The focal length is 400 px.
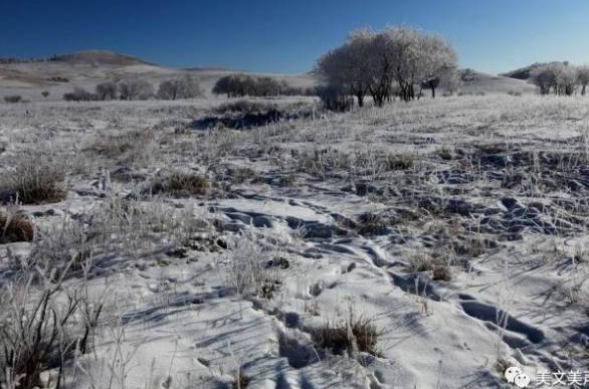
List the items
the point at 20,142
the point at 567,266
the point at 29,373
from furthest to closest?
the point at 20,142
the point at 567,266
the point at 29,373

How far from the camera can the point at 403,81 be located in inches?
1207

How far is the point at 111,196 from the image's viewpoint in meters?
4.56

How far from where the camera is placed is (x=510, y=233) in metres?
4.62

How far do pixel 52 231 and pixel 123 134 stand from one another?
39.3 feet

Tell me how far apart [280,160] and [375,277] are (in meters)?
5.28

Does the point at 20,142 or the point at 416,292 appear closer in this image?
the point at 416,292

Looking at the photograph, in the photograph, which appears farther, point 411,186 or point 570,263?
point 411,186

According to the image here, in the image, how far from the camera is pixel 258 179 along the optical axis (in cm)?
735

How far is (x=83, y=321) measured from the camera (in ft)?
8.35

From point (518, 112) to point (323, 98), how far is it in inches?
749

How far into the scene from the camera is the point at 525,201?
5.46 meters

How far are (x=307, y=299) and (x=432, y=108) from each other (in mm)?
17200

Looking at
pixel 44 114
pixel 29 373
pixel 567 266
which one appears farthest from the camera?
pixel 44 114

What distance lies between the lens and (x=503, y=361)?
2.54 metres

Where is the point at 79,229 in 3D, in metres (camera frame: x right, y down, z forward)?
(-2.12, 0.35, 3.94)

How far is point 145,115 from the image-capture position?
88.2 feet

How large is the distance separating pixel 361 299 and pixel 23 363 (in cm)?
233

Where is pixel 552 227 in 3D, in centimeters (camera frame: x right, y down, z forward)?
(304, 39, 465)

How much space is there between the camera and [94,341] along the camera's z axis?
2581 millimetres

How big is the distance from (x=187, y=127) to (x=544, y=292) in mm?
17821

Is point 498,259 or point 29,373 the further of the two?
point 498,259

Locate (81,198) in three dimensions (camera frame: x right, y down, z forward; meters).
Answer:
(-3.26, 0.06, 6.11)
